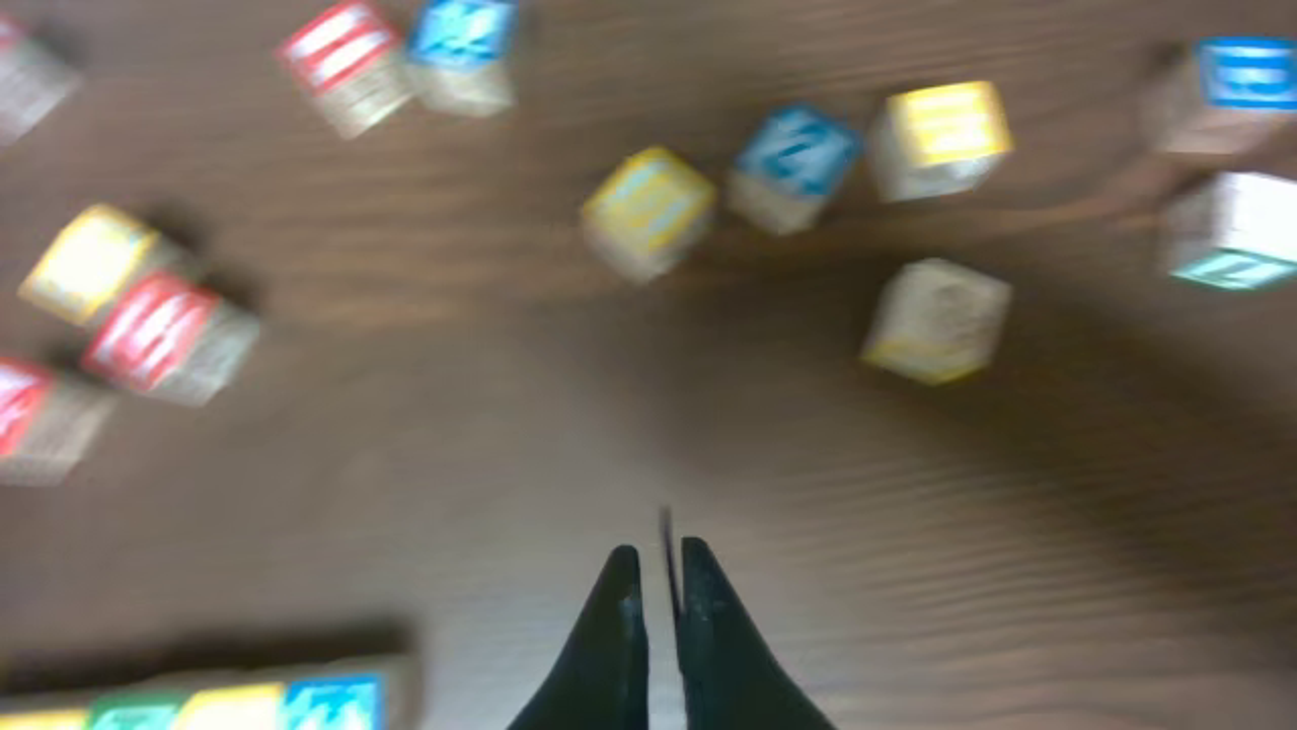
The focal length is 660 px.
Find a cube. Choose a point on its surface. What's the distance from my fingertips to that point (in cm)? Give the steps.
Where the fingertips would meet: pixel (641, 603), depth ≈ 9.5 cm
Cube: pixel (943, 140), depth ≈ 23.8 cm
Forward = object depth − fingertip depth = 23.8 − 9.5 = 14.3 cm
Right of the fingertips ≈ 11.0 cm
Down from the fingertips ≈ -11.5 cm
Straight-line distance = √(forward² + right² + down²) = √(14.3² + 11.0² + (-11.5)²) = 21.4 cm
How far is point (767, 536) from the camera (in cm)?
23.7
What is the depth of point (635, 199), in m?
0.235
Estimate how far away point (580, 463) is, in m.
0.245
